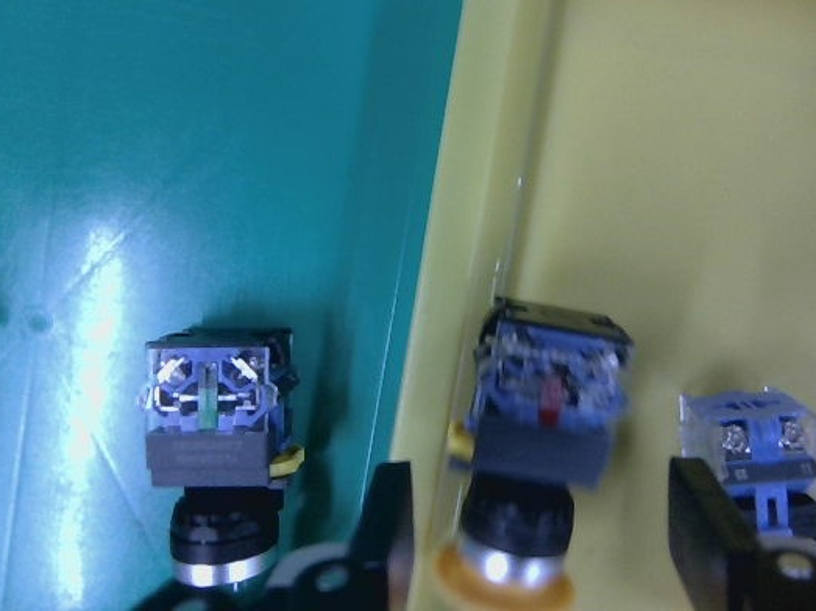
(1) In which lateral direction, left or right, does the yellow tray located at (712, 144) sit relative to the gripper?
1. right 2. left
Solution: 1
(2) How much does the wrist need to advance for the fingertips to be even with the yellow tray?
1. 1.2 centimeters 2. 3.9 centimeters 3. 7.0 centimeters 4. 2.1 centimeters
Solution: 3
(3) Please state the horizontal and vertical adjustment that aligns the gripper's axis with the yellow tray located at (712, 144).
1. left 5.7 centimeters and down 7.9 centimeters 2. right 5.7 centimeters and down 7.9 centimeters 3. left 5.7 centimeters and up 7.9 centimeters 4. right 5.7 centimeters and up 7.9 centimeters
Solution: 4
